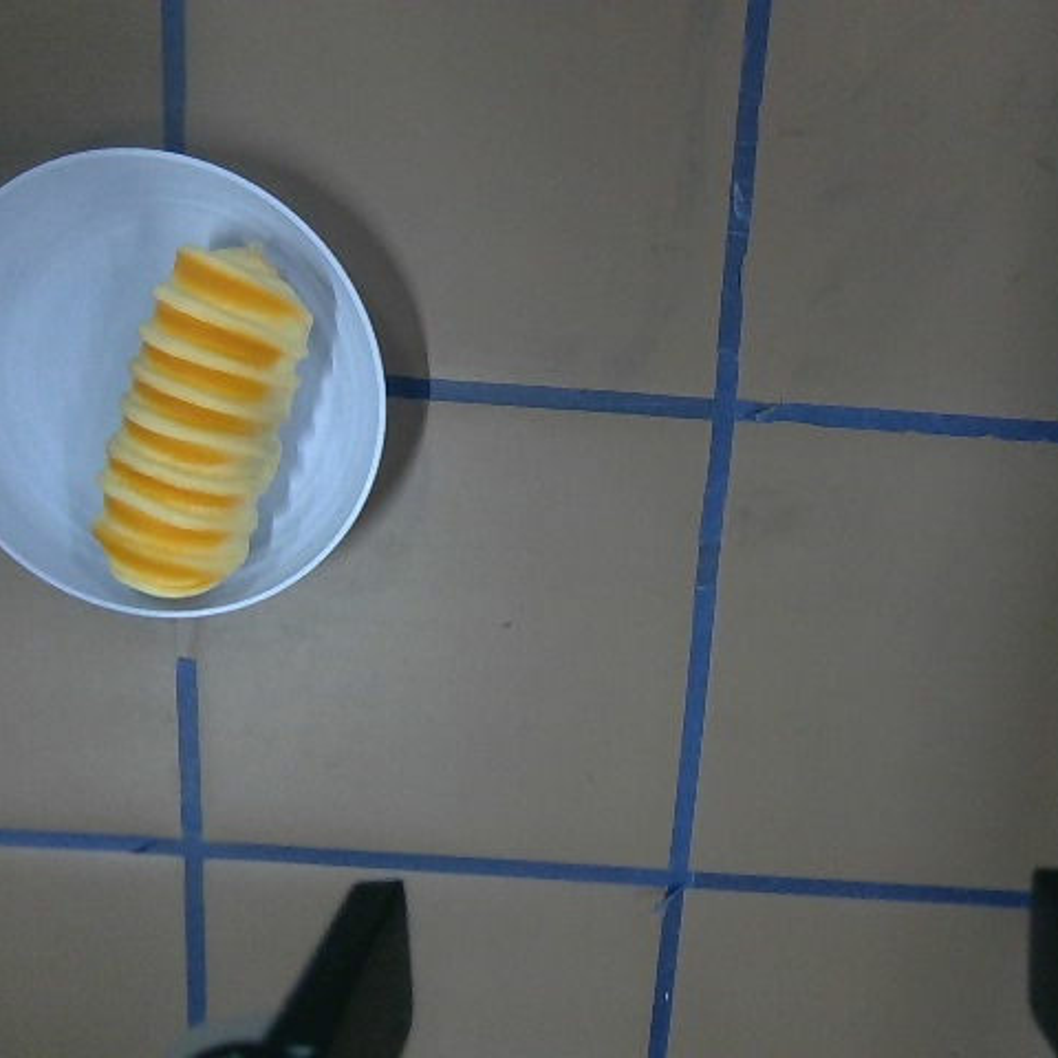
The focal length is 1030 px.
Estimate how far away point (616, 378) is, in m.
0.464
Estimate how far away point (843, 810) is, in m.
0.515
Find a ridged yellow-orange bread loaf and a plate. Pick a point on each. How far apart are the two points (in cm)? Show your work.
Ridged yellow-orange bread loaf: pixel (195, 450), depth ≈ 42.5 cm
Plate: pixel (47, 276), depth ≈ 44.9 cm
Gap in the image plane ≈ 10.9 cm
Depth gap = 44.9 - 42.5 = 2.4 cm
Straight-line distance = sqrt(gap in the image plane^2 + depth gap^2) = sqrt(10.9^2 + 2.4^2) = 11.2 cm
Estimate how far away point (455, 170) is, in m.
0.443
